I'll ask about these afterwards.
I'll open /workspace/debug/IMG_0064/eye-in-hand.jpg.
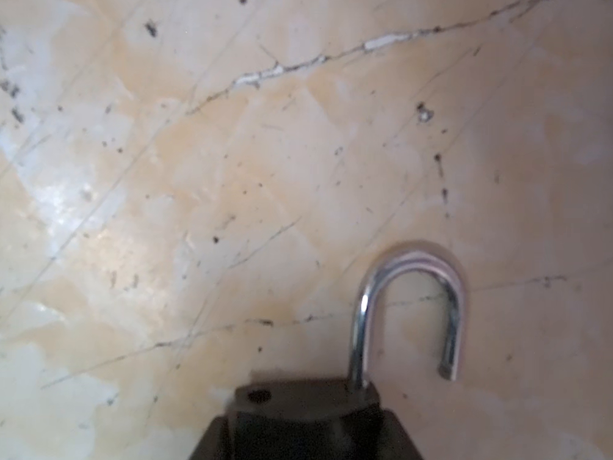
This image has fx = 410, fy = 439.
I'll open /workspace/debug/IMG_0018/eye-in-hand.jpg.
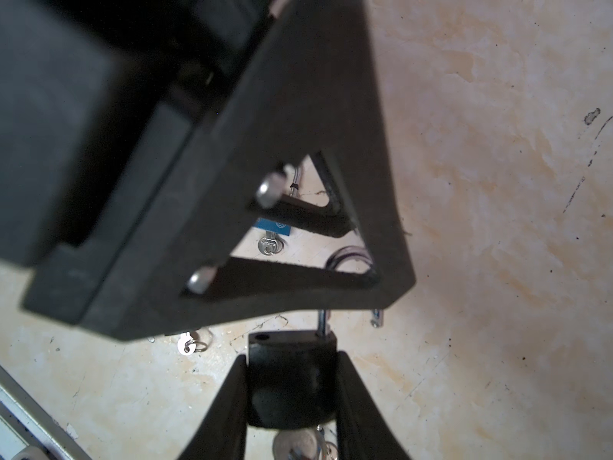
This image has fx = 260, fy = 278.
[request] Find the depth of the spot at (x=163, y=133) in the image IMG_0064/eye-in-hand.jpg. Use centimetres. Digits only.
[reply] 8.6
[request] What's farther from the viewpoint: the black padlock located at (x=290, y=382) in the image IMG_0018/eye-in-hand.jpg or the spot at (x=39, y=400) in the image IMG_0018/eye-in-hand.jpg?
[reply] spot at (x=39, y=400) in the image IMG_0018/eye-in-hand.jpg
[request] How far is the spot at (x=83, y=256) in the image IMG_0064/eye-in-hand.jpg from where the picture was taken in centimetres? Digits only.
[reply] 9.0
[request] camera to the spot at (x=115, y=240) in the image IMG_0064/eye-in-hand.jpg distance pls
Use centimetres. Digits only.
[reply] 8.9
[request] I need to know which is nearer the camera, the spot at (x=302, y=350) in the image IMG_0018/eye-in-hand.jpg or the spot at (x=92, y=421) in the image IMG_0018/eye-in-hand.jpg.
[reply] spot at (x=302, y=350) in the image IMG_0018/eye-in-hand.jpg
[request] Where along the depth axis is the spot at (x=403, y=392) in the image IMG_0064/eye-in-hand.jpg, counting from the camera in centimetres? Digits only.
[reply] 10.1
